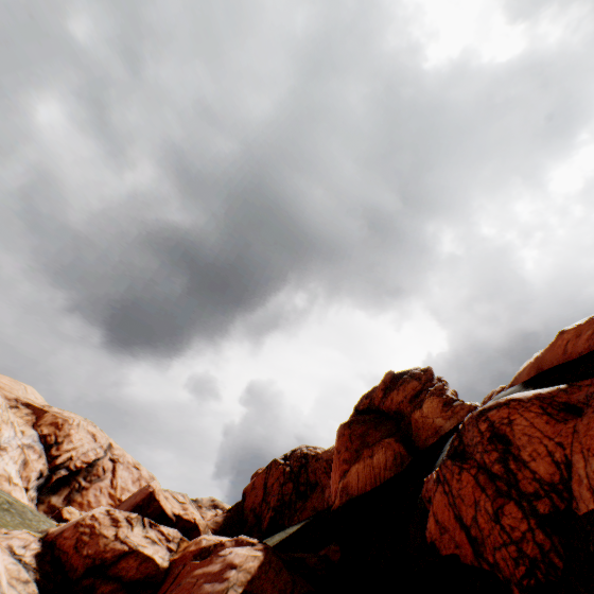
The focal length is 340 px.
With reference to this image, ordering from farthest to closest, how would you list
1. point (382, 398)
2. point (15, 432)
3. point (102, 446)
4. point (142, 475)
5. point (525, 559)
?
point (142, 475)
point (102, 446)
point (15, 432)
point (382, 398)
point (525, 559)

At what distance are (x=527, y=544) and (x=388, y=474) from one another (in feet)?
53.9

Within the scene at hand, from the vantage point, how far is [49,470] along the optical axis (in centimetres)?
5025

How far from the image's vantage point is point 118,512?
1857 cm

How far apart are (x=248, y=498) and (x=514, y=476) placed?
4287cm

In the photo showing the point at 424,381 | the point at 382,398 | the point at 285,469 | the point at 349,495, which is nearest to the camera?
the point at 349,495

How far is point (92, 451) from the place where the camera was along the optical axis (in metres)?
57.4

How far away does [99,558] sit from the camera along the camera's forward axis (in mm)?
15887

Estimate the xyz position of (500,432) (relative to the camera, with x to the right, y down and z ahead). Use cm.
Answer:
(594, 398, 976)

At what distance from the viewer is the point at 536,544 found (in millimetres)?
7457

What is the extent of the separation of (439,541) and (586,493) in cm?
503

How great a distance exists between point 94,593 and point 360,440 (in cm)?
1766

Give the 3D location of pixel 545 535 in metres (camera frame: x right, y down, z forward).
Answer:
(5.64, 5.41, 7.51)

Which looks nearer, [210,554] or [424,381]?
[210,554]

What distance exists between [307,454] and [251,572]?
3257 centimetres

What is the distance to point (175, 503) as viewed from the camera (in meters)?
23.2

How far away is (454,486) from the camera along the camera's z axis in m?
10.2

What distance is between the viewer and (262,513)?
3910cm

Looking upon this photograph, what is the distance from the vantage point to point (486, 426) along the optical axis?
33.3 ft

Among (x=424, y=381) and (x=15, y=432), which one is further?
(x=15, y=432)

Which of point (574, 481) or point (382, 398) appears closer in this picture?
point (574, 481)

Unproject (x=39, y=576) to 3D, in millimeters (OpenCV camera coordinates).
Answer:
(-11337, 12371, 14905)

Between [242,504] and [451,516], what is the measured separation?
133 feet
